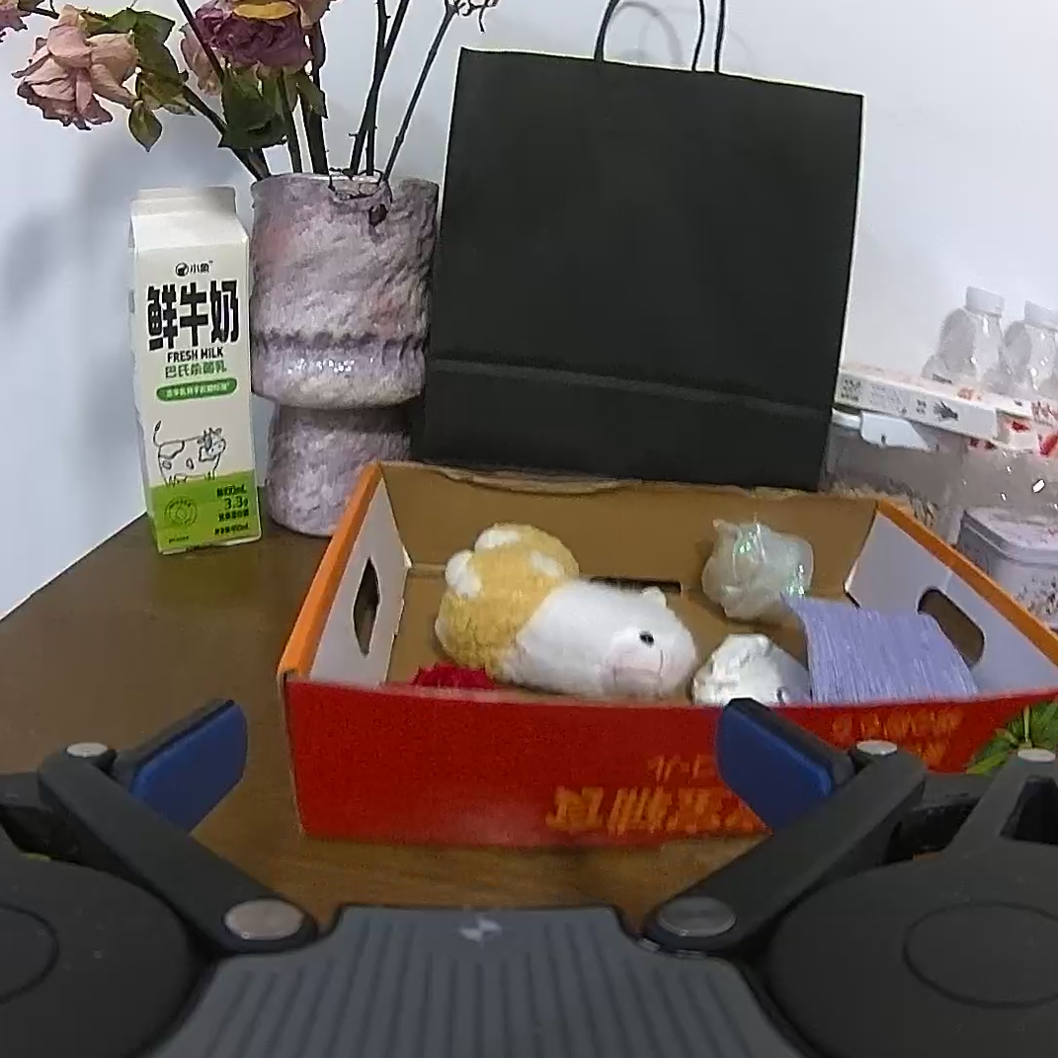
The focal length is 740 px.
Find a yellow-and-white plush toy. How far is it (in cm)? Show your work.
Pixel: (522, 615)
Edges: (446, 573), (687, 678)
Size in the image = sqrt((687 - 446)**2 + (678 - 573)**2) = 263 px
True size ~ 12.0 cm
Distance from the camera = focal length * true size / size in the image = 740 * 12.0 / 263 = 33.8 cm
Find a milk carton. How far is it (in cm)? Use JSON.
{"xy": [187, 236], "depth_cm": 40.4}
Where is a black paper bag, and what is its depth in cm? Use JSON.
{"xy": [647, 236], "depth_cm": 41.1}
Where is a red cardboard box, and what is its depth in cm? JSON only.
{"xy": [389, 763], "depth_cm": 22.8}
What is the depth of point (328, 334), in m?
0.44
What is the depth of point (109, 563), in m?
0.44
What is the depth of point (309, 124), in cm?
40.0
